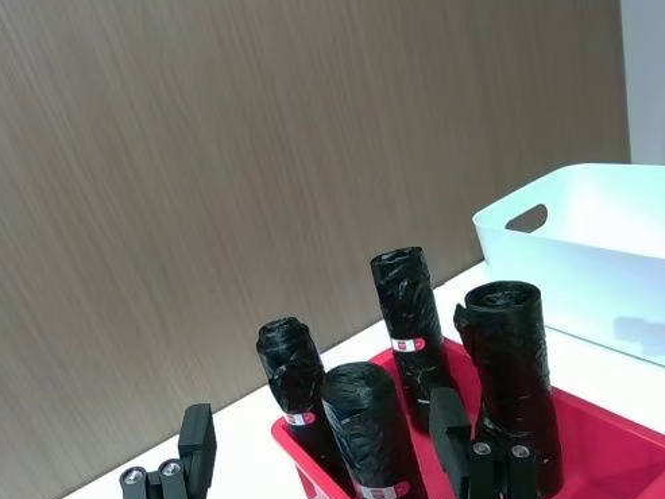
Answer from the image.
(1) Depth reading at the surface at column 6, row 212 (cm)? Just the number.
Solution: 45.7
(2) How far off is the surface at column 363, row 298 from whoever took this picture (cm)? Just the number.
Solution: 67.2
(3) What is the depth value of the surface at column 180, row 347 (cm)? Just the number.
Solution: 56.1
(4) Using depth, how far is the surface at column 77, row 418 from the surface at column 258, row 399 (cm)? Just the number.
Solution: 19.2
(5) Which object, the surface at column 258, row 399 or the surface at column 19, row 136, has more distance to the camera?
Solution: surface at column 258, row 399
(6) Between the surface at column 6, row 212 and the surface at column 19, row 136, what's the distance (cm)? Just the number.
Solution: 6.9
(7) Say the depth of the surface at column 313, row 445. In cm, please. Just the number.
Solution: 41.0
